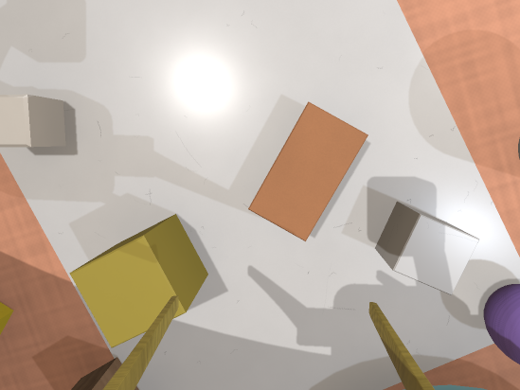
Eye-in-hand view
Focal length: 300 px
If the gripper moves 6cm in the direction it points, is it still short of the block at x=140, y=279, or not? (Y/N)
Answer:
N.
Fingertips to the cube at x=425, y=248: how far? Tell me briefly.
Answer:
Something like 8.5cm.
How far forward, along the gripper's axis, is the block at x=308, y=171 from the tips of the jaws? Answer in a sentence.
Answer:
That'd be 4.6cm.
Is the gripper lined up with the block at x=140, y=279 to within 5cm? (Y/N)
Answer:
N.
